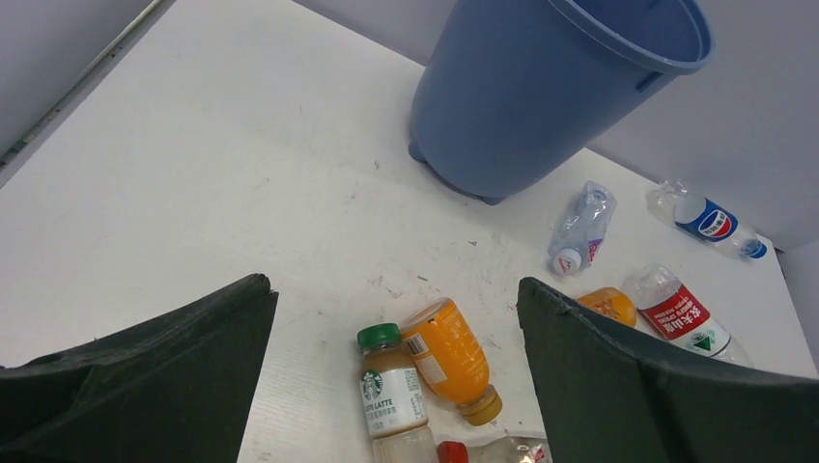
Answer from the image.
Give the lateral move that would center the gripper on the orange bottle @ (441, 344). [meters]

right 0.036

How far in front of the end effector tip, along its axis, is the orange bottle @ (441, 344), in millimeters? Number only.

84

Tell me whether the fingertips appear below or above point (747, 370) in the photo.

above

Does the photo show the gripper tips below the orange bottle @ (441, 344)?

no

